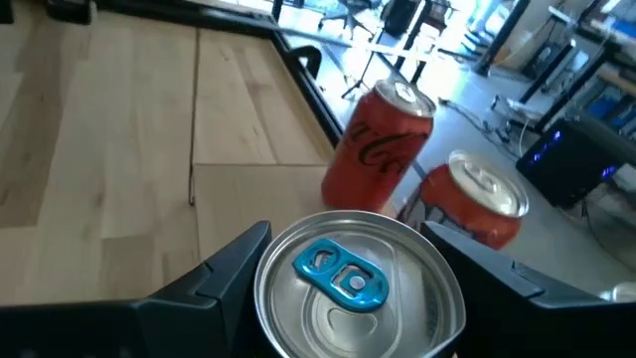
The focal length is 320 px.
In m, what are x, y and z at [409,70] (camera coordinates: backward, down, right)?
(-3.491, -1.190, 0.930)

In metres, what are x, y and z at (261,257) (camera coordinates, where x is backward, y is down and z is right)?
(-0.083, 0.020, -0.016)

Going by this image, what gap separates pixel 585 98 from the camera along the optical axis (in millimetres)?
2681

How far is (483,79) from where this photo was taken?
13.708ft

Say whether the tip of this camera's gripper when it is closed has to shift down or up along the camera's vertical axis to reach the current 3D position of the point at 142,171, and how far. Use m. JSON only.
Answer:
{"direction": "up", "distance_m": 0.027}

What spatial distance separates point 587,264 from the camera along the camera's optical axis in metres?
1.98

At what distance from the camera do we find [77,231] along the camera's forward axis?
10.46 inches

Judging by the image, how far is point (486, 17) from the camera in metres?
4.31

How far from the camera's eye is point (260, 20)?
69.0 centimetres

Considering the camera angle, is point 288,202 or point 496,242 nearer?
point 496,242

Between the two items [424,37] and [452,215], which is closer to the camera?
[452,215]

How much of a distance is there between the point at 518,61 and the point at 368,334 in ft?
18.59

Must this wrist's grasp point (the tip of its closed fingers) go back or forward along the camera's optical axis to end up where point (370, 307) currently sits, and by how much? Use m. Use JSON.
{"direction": "back", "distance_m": 0.029}

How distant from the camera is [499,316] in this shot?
6.5cm

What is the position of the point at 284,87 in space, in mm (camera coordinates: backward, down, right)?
(-556, -160, -68)

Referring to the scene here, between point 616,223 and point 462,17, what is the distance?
2971 mm

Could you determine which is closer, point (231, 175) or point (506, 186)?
point (506, 186)

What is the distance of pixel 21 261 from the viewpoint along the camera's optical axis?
0.24 meters

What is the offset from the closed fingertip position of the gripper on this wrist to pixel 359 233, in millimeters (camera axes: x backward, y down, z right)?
(13, -3, 0)

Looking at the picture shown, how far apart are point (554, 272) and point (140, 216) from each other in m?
2.17

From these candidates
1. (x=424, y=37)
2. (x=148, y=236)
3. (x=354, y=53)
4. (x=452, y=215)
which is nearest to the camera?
(x=452, y=215)

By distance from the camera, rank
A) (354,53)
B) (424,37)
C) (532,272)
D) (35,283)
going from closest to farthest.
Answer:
(532,272) < (35,283) < (354,53) < (424,37)

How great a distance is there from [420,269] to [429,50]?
4.30 m

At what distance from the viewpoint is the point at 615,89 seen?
101.73 inches

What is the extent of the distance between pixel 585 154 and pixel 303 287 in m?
2.84

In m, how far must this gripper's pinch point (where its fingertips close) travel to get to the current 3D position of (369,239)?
0.01

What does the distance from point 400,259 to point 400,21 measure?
13.051ft
